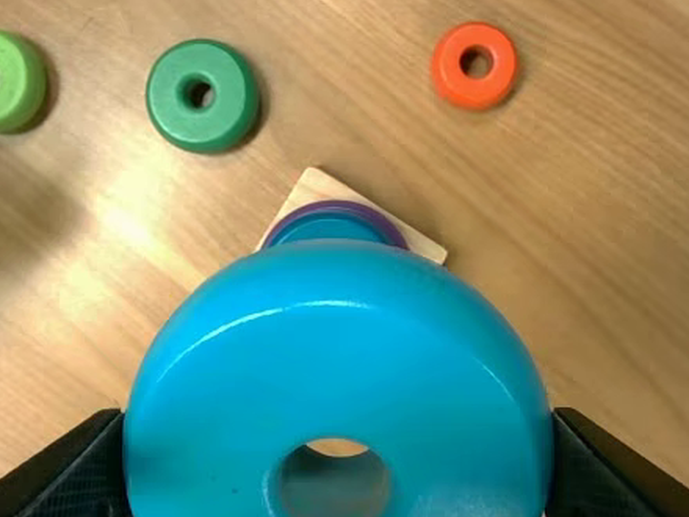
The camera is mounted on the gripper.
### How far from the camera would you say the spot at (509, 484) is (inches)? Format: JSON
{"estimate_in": 3.5}

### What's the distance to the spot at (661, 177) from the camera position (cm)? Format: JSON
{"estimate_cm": 31.8}

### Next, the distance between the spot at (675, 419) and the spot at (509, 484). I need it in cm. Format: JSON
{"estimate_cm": 29.3}

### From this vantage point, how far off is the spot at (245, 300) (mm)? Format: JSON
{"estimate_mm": 85}

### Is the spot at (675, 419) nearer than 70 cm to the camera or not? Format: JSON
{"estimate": true}

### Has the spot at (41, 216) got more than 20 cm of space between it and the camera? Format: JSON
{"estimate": true}

